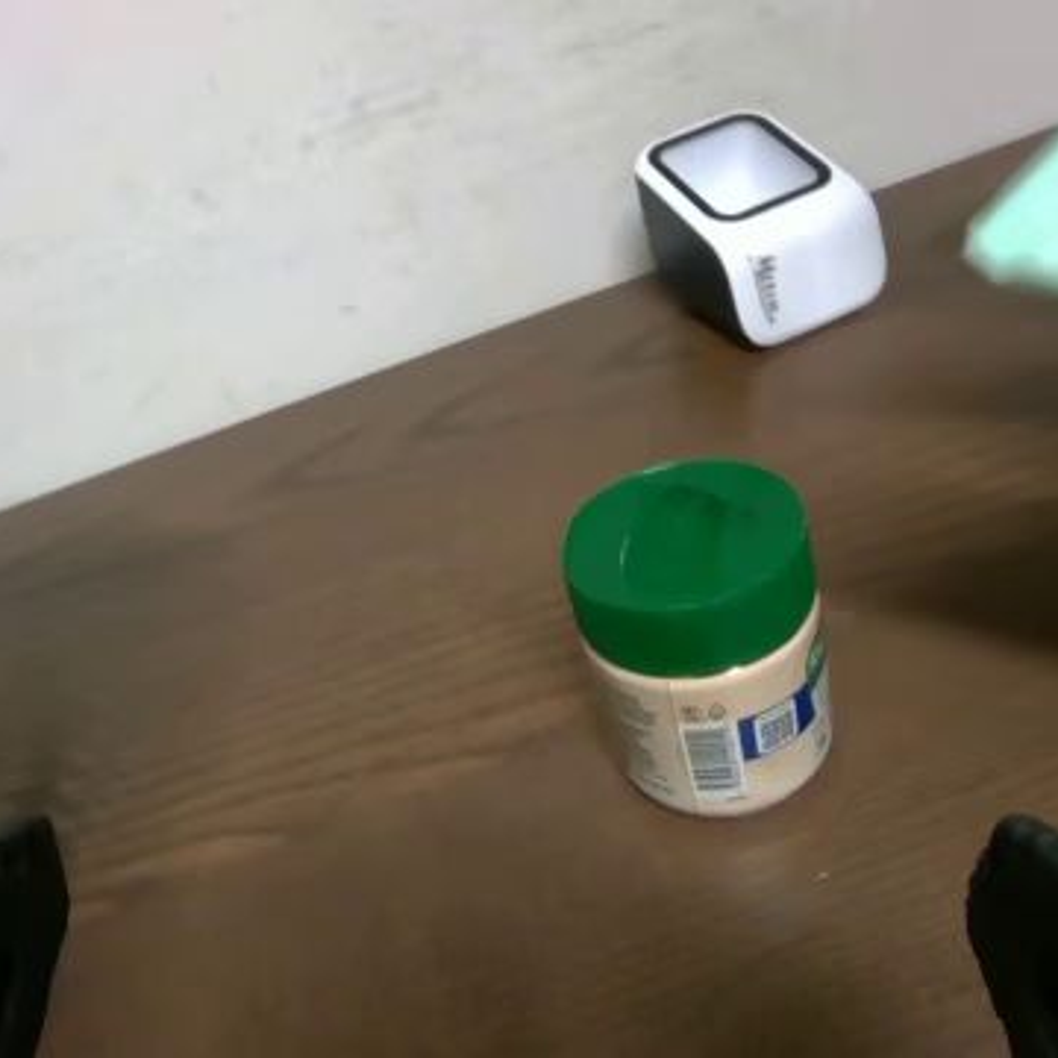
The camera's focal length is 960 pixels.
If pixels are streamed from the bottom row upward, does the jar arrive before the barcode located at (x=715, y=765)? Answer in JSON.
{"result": "no"}

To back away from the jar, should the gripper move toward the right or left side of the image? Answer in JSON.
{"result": "left"}

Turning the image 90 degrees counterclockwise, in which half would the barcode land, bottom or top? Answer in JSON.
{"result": "top"}

